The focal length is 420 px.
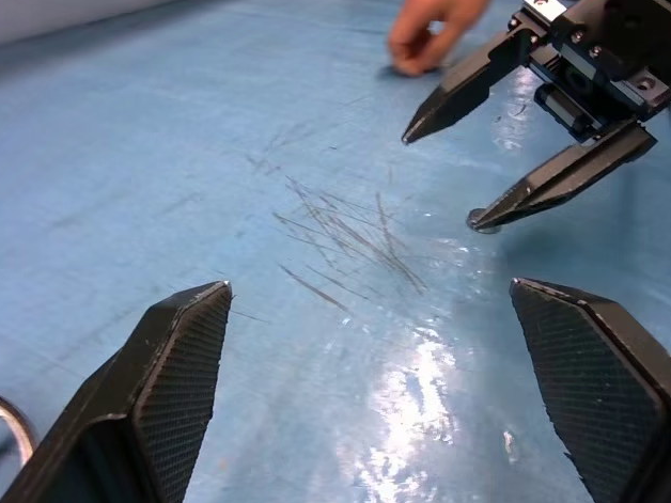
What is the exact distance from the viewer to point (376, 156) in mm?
313

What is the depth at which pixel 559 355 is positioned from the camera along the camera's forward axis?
84 millimetres

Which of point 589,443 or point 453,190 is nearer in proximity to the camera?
point 589,443

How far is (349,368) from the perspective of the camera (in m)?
0.19

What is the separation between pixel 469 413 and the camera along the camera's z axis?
0.558 feet

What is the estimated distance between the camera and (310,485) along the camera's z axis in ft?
0.50

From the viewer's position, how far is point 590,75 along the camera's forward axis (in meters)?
0.18

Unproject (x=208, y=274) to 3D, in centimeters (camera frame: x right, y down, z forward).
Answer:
(-6.8, 1.3, 22.8)

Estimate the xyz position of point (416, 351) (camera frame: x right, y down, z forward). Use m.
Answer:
(0.037, 0.046, 0.191)

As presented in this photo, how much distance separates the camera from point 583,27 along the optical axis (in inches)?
6.81

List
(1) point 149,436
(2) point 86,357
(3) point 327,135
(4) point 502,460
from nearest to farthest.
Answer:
(1) point 149,436, (4) point 502,460, (2) point 86,357, (3) point 327,135

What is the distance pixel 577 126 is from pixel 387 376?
0.482 ft

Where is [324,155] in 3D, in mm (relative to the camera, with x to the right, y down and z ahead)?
(-8, -72, 315)

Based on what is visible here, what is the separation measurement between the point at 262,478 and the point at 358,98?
0.33m

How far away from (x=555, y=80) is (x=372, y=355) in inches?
6.13

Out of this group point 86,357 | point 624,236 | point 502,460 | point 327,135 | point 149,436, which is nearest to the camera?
point 149,436

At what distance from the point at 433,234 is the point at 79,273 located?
0.661ft

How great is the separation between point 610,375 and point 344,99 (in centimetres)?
36.0

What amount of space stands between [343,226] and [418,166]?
0.286ft

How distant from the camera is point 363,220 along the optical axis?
257mm

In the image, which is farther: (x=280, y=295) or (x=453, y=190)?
(x=453, y=190)

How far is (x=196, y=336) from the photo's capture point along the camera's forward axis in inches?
3.20

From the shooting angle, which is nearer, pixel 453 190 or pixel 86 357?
pixel 86 357
